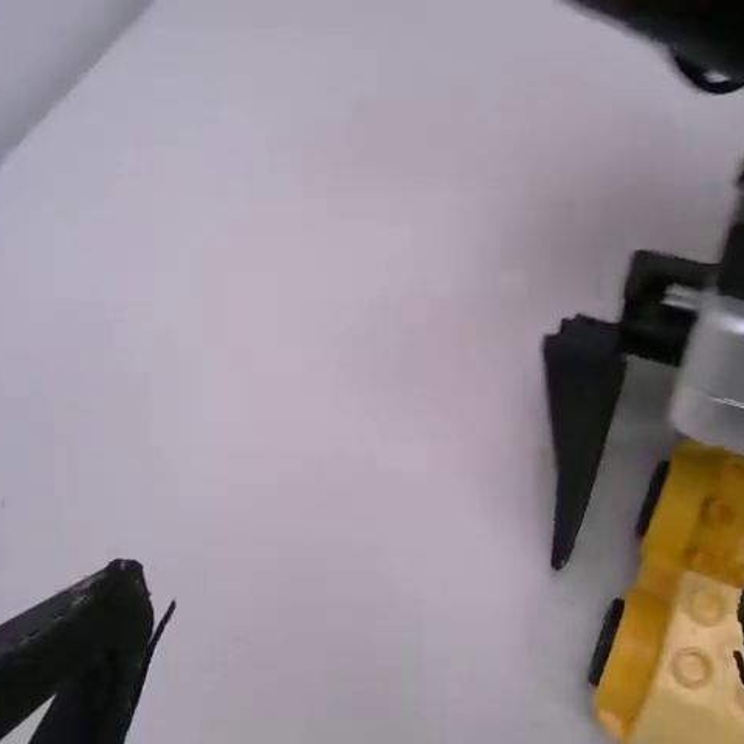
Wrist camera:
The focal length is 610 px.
Measured along the approach axis, the fingertips are short of the paler yellow block by 1.3 in.
The end effector points straight at the paler yellow block after shifting 2.3 in to the right and 2.6 in down.
